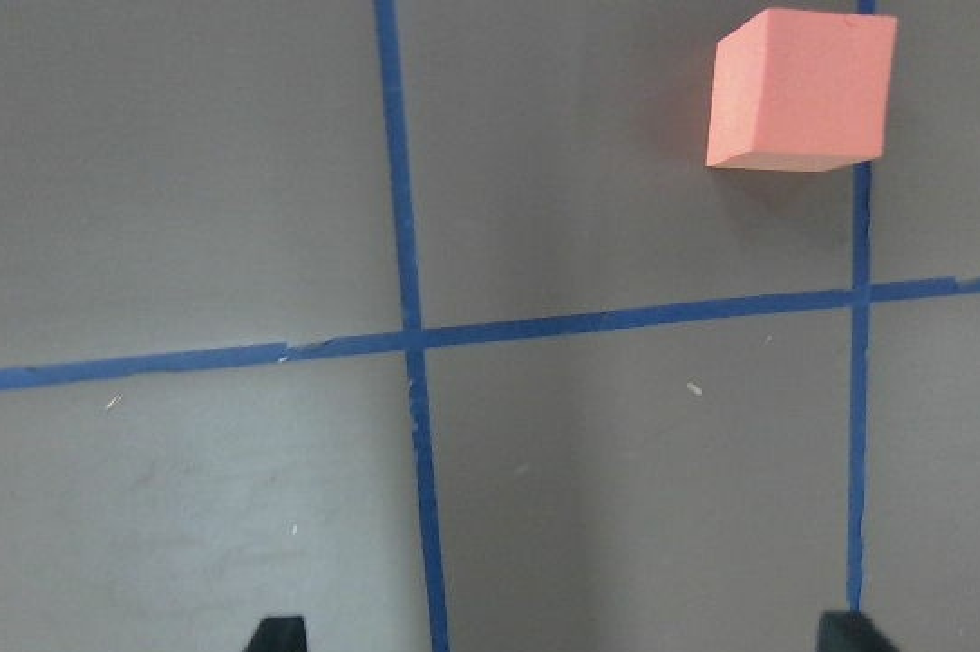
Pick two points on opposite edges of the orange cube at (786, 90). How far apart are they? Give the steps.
True size ≈ 8.3 cm
Edge pixels: (712, 85), (887, 98)
Size in the image = √((887 - 712)² + (98 - 85)²) = 175 px
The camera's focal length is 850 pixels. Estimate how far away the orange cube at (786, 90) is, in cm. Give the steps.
Distance = focal length · true size / size in the image = 850 · 8.3 / 175 = 40.3 cm
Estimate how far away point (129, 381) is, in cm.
42.3
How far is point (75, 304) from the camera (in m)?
0.41
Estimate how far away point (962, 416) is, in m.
0.47
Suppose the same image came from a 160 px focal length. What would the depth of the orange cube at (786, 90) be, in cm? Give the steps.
Distance = focal length · true size / size in the image = 160 · 8.3 / 175 = 7.6 cm
